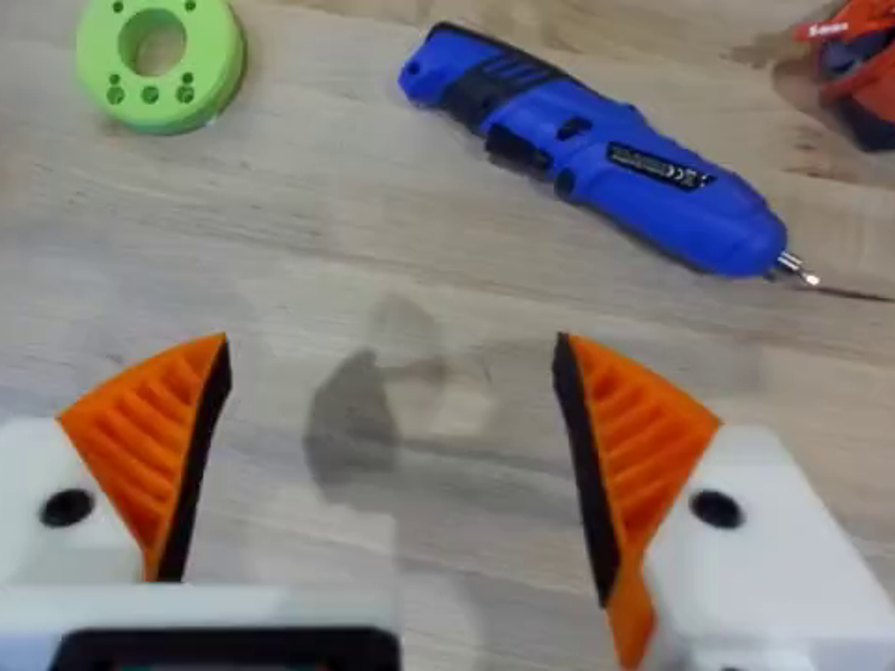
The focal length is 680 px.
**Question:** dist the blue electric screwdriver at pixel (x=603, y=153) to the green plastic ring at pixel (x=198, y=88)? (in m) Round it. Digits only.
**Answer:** 0.21

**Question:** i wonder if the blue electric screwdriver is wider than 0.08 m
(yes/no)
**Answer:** No.

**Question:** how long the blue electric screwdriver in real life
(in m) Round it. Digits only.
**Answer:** 0.22

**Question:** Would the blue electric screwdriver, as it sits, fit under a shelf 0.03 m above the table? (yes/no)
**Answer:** No.

